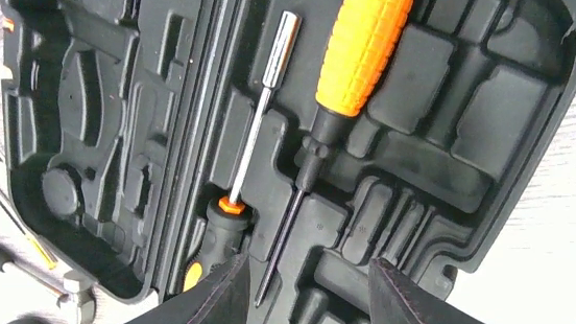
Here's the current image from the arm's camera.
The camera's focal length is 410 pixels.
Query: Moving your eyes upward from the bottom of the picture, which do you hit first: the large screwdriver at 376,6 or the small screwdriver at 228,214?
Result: The small screwdriver
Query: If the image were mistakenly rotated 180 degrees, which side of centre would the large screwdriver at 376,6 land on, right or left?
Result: Left
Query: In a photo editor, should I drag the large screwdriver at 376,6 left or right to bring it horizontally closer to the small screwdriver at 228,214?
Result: Left
